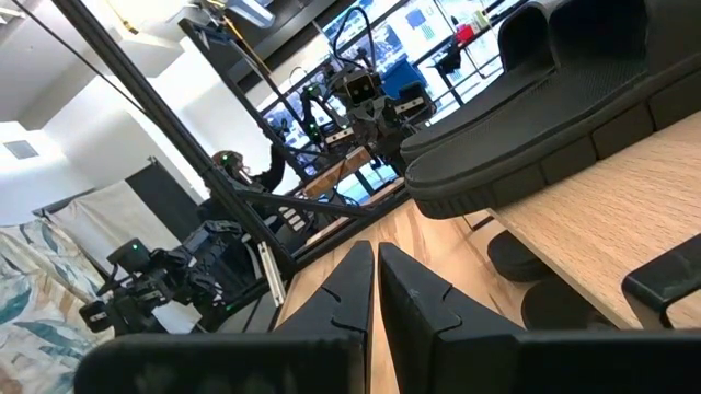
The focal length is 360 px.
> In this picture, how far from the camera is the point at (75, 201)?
3123 mm
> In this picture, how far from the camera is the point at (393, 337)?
86 mm
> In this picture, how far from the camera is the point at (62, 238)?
2764 mm
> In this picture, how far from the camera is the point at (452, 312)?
63 mm
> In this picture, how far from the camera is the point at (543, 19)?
276 mm
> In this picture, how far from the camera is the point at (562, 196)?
173 mm
